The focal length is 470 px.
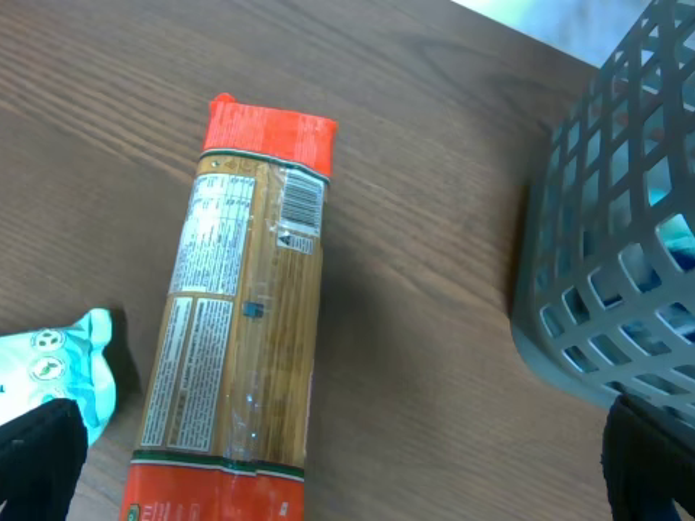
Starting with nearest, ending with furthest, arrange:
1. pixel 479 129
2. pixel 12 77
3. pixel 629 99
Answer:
pixel 629 99 < pixel 12 77 < pixel 479 129

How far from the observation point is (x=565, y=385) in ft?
1.029

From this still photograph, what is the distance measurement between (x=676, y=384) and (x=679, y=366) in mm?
17

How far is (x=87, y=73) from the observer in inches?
12.93

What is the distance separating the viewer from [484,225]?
372mm

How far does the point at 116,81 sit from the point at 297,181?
0.540 feet

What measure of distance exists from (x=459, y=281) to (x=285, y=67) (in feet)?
0.740

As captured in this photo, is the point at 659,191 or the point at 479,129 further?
the point at 479,129

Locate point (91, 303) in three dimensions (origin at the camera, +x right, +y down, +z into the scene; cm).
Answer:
(-14.5, 2.4, 25.5)

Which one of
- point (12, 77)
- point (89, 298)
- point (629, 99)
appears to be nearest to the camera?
point (89, 298)

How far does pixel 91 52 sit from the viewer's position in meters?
0.338

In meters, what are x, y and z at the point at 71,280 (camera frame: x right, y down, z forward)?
(-0.159, 0.011, 0.257)

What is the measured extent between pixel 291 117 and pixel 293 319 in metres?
0.146

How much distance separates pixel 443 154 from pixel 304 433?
25.8cm

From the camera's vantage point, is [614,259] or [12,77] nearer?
[614,259]

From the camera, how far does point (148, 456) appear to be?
0.651 feet

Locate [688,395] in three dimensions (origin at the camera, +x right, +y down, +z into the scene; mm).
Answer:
(171, 68, 251)

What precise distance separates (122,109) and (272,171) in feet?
0.422

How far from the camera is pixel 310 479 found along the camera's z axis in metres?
0.248

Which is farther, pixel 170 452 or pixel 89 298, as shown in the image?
pixel 89 298

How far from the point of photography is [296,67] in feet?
1.295

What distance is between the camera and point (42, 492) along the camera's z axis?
0.268ft

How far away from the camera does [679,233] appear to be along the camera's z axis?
0.209m
